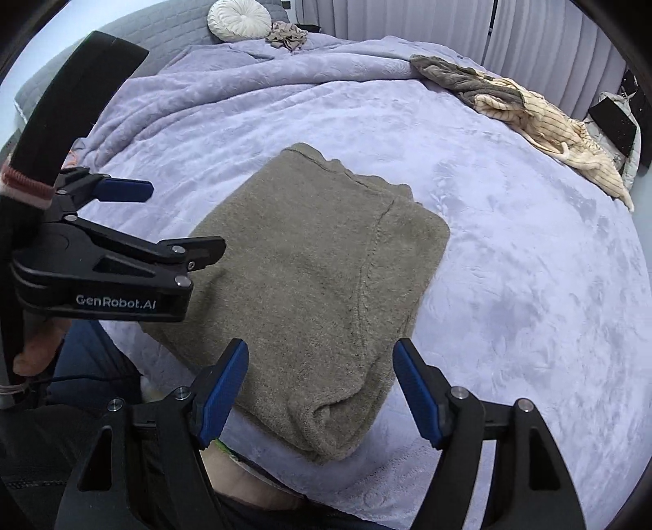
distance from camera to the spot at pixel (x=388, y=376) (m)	0.136
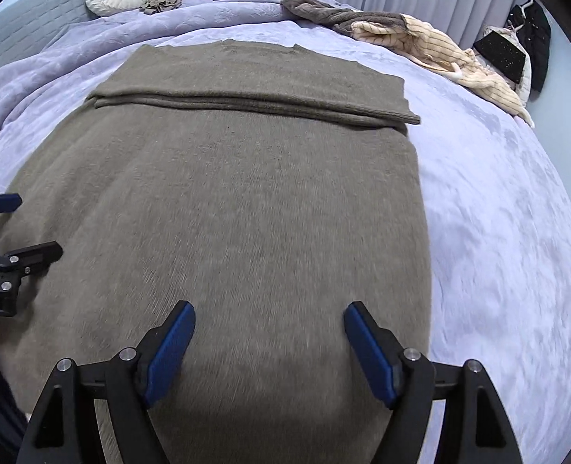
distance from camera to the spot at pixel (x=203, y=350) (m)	0.098
